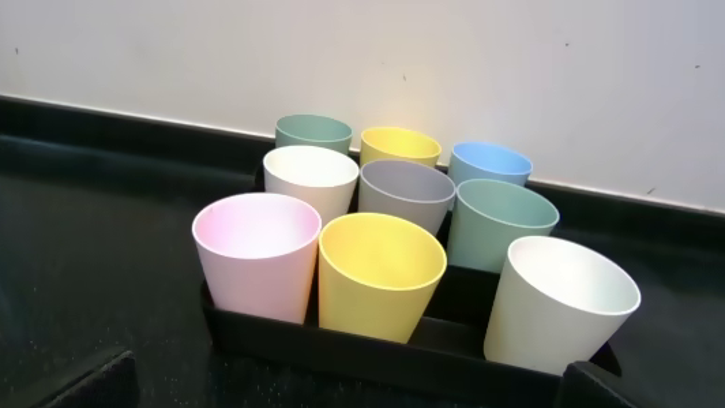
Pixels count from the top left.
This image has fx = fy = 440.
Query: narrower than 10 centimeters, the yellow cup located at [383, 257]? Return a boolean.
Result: true
